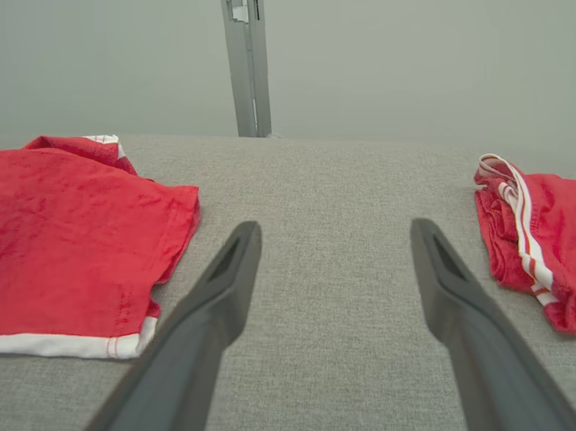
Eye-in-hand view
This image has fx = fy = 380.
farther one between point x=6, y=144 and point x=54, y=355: point x=6, y=144
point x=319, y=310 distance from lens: 24.0 cm
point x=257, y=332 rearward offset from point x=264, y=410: 3.4 cm
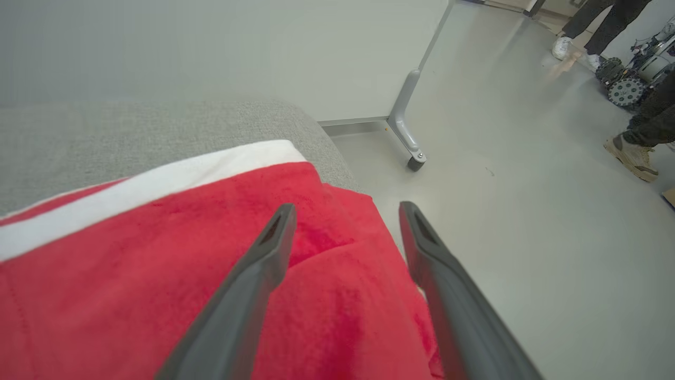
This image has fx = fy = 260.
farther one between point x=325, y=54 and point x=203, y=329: point x=325, y=54
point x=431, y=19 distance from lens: 64.4 cm
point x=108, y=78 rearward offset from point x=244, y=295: 40.0 cm
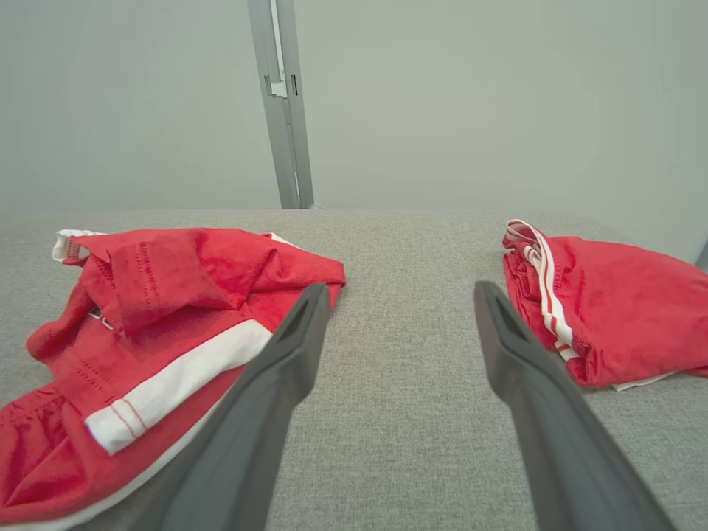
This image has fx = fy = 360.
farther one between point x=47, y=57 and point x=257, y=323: point x=47, y=57
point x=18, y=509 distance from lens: 16.0 cm
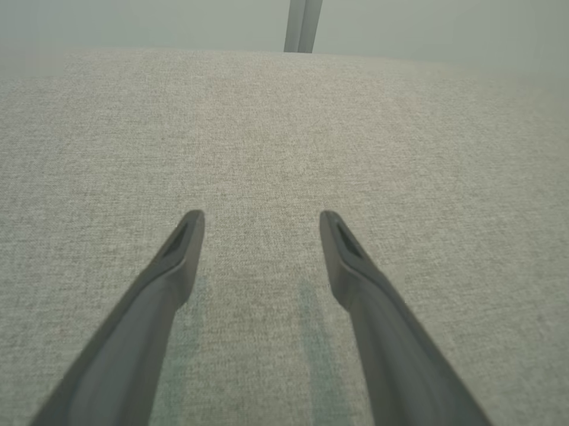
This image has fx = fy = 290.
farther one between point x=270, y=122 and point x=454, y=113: point x=454, y=113
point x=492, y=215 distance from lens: 17.7 cm
